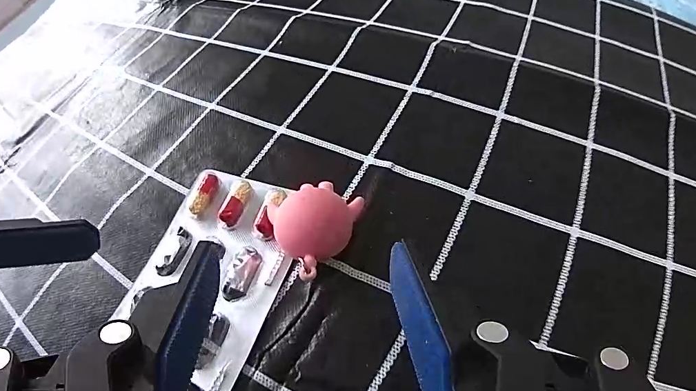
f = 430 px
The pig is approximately 29 millimeters in width.
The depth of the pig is 146 millimeters.
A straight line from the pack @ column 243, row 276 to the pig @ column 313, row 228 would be 35 millimeters long.
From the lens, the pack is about 155 millimeters away.
